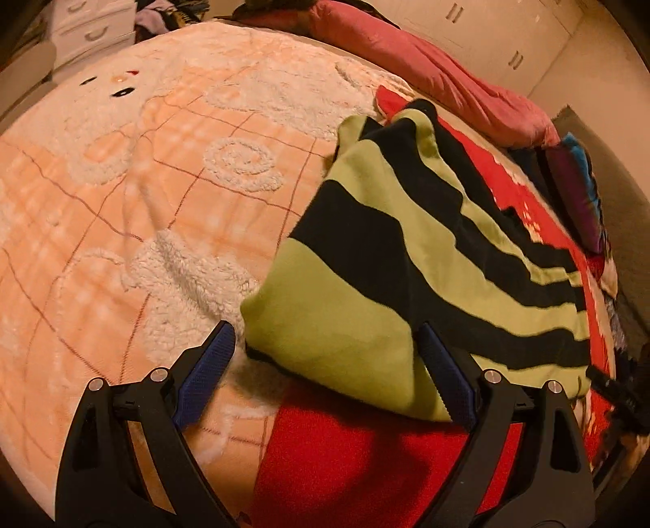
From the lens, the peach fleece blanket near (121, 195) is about 128 mm away.
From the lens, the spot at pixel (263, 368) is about 112 mm away.
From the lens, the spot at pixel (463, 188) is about 186 mm away.
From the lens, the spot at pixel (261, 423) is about 97 mm away.
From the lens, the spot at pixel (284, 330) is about 82 mm away.
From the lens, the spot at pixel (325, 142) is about 234 mm away.
